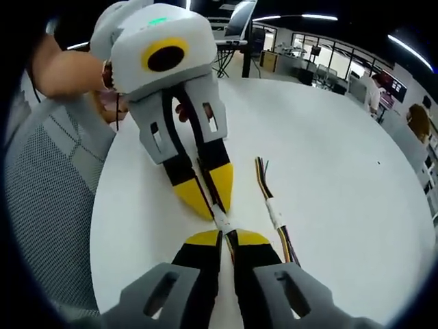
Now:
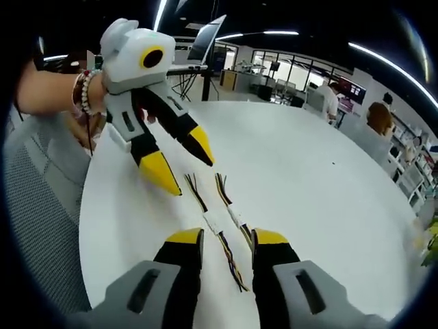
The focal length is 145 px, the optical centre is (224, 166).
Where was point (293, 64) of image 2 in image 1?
[334, 50]
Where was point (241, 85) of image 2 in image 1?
[282, 67]
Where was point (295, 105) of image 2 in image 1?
[339, 92]
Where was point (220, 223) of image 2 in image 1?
[254, 220]
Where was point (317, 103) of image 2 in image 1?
[360, 93]
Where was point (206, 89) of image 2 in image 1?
[246, 66]
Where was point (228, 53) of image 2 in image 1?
[266, 34]
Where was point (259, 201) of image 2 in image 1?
[302, 197]
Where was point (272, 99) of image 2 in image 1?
[313, 84]
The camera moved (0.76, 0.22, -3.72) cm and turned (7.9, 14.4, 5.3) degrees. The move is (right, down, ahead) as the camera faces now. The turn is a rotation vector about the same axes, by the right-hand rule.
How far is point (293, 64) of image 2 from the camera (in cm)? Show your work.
Same point in image 1: (334, 50)
Lens distortion: too large to triangulate
Depth by eye ≈ 430.2 cm
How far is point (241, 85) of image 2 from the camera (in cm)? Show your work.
Same point in image 1: (282, 67)
Lens distortion: too large to triangulate
Depth by eye ≈ 448.8 cm
